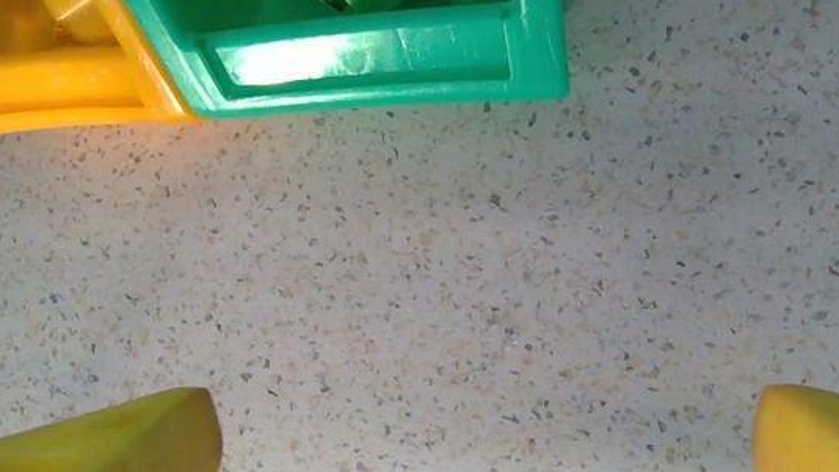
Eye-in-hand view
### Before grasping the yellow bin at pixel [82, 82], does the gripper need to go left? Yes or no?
yes

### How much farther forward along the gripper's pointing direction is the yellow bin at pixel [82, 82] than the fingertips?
Estimated 4.9 inches.

